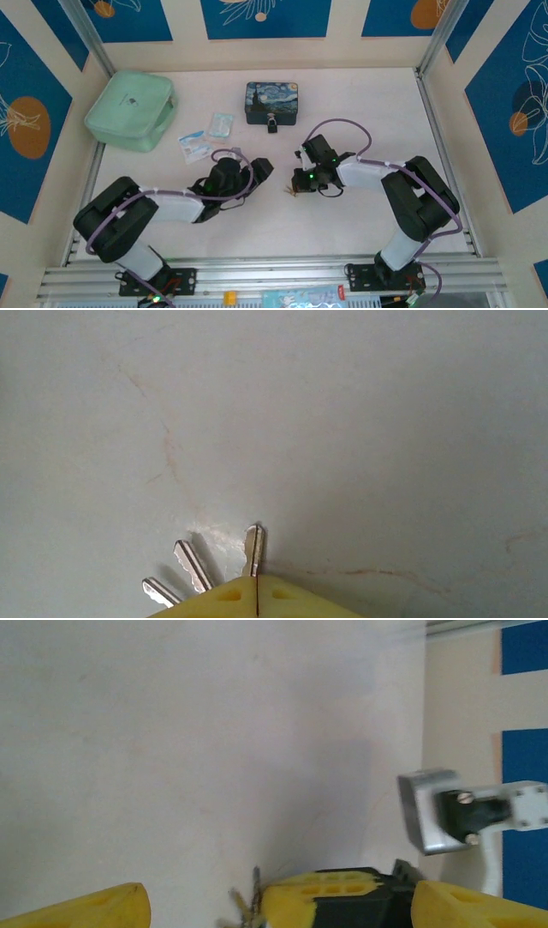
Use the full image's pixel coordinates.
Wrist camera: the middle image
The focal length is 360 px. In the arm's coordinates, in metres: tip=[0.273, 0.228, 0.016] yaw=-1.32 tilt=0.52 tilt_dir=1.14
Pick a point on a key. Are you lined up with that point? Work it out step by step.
Key: at (254, 549)
Spot straight below the gripper: (261, 591)
Offset right in the image: about -0.001 m
Offset up in the image: about 0.012 m
Image right, in the arm's axes = (cos(yaw), sin(yaw)) = (cos(-1.32), sin(-1.32)) = (0.248, -0.969)
Image up, in the arm's axes = (-sin(yaw), cos(yaw)) = (0.969, 0.248)
Move = offset right * image right + offset up * image up = -0.001 * (0.248, -0.969) + 0.012 * (0.969, 0.248) = (0.011, 0.004) m
Target = tip + move = (0.273, 0.228) + (0.011, 0.004) = (0.284, 0.232) m
Distance to move = sqrt(0.011^2 + 0.004^2) = 0.012 m
Lined up (within 0.02 m)? 0.012 < 0.02, so yes
